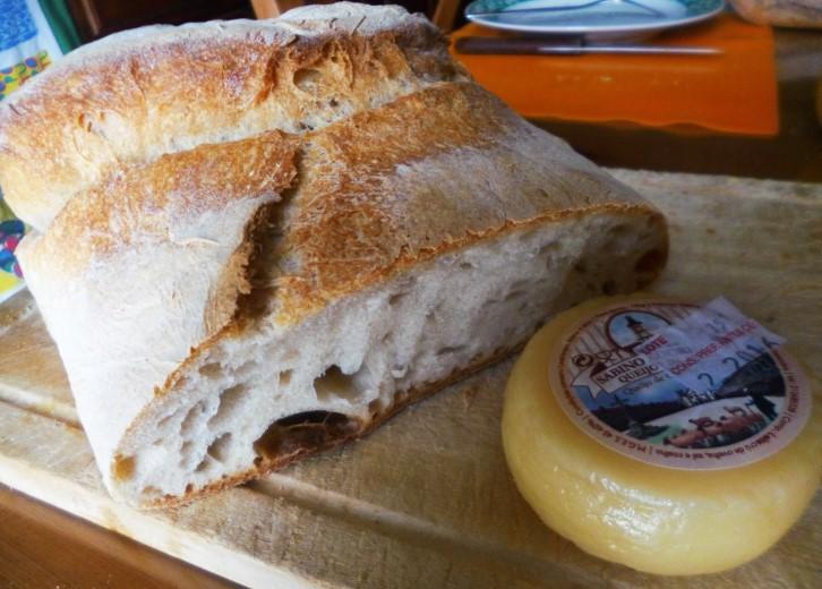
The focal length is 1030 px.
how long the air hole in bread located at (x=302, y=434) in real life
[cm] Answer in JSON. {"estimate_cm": 4}
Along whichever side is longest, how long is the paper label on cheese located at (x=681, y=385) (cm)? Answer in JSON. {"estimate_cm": 8}
